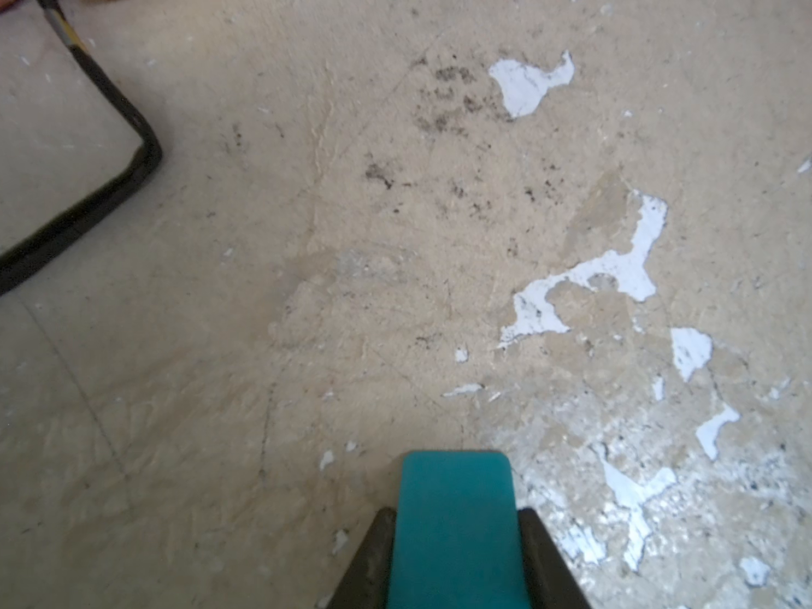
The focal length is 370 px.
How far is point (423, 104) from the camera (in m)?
0.122
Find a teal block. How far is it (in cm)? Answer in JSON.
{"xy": [459, 602], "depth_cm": 7.5}
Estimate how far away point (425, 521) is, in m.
0.086
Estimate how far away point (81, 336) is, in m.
0.102
